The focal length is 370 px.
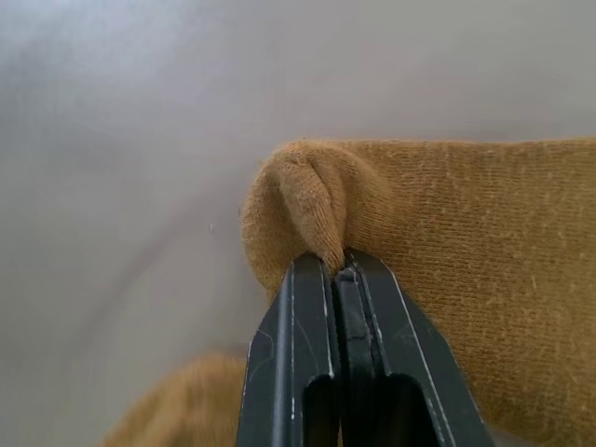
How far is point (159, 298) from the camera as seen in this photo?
12.5 centimetres

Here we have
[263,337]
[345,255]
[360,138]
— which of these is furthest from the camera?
[360,138]

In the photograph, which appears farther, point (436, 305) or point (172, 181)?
point (172, 181)

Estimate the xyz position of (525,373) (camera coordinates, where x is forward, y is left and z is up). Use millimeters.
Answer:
(81, -52, -34)

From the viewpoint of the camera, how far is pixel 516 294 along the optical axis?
0.09 m

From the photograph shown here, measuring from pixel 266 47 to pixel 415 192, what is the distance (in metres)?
0.10

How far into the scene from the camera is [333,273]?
0.08 m

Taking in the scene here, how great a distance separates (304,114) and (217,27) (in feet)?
0.23

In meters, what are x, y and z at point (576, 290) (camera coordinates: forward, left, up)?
(0.086, -0.067, -0.016)

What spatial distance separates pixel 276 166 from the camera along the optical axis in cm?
9.6

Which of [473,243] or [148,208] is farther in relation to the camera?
[148,208]

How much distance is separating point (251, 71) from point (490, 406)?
0.14 m

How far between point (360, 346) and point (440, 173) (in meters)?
0.06

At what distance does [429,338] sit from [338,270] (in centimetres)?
2.7

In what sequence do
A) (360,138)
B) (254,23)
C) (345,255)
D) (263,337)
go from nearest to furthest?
1. (263,337)
2. (345,255)
3. (360,138)
4. (254,23)

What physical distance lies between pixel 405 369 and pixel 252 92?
125 millimetres

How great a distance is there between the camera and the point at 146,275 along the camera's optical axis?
130mm

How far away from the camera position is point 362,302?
0.07m

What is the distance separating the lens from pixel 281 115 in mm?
142

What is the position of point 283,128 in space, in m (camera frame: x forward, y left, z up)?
(0.139, 0.004, 0.036)

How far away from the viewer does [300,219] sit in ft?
0.29

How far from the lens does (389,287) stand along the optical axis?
0.07m
